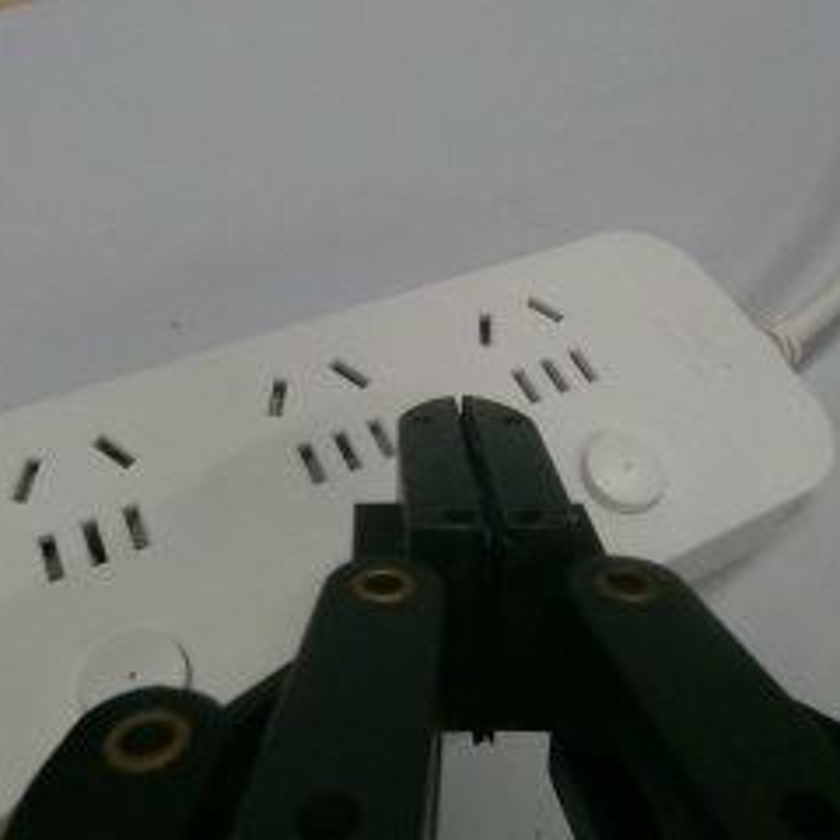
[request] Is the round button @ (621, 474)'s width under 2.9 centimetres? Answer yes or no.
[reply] Yes.
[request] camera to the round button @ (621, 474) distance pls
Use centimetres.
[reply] 13
